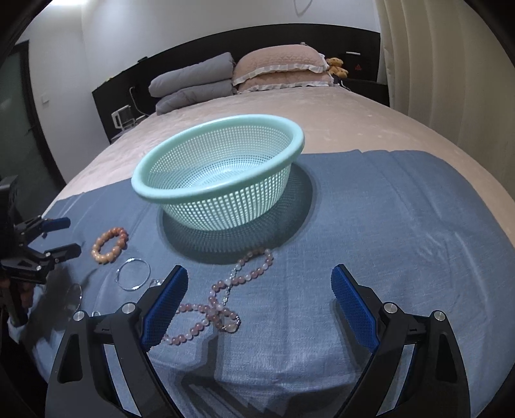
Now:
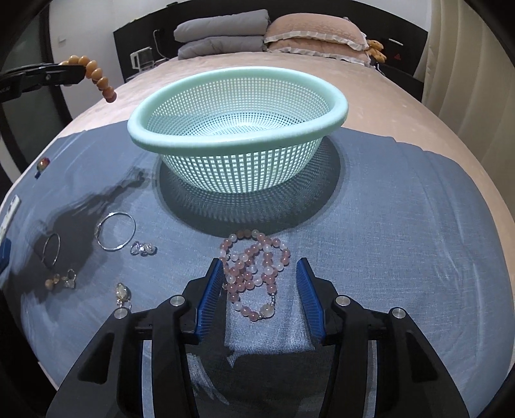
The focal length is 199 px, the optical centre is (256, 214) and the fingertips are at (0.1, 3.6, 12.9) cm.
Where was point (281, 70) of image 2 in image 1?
[248, 116]
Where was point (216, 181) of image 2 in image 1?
[211, 221]
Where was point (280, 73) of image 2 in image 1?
[248, 119]
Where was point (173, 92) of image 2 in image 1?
[162, 153]
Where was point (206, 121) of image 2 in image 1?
[196, 172]
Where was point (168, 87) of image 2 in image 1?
[158, 147]
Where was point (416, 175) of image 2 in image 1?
[383, 176]
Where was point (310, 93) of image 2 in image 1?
[273, 131]
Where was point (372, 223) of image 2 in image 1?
[348, 227]
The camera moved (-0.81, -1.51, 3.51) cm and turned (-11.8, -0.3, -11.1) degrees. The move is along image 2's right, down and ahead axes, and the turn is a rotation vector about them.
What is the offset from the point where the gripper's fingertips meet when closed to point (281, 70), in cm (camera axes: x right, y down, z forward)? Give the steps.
Same point in image 1: (248, 116)
Lens distortion: too large to triangulate
Depth by eye: about 20.5 cm
Right of the camera: about 3.3 cm
Down from the camera: about -18.7 cm
Offset = (right, down, depth) - fingertips = (3.3, -18.7, 20.5) - (0.1, 3.6, 12.9) = (3.2, -22.3, 7.6) cm
Is that point where the fingertips would close? no
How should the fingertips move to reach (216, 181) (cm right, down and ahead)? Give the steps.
Same point in image 1: (211, 221)
Lens distortion: small
With the camera's turn undone = (211, 221) rotated by (11.8, 0.3, 11.1) degrees = (215, 171)
Parallax in y = 171 - 181 = -10 px
Pixels from centre = 171 - 214 = -43 px
Depth = (focal length * move down - pixels from centre * move ahead) / parallax = (199 * (-1.51) - (-43) * 3.51) / (-10) = (-300.49 - (-150.93)) / (-10) = -149.56 / (-10) = 15.0 cm
Right of the camera = (x - centre x) * depth / focal length = (216 - 256) * 15.0 / 199 = -3.0 cm
Down from the camera = (y - centre y) * depth / focal length = (181 - 214) * 15.0 / 199 = -2.5 cm
Offset = (right, down, depth) - fingertips = (-3.0, -2.5, 15.0) - (0.1, 3.6, 12.9) = (-3.1, -6.1, 2.1) cm
Is that point where the fingertips would close? no
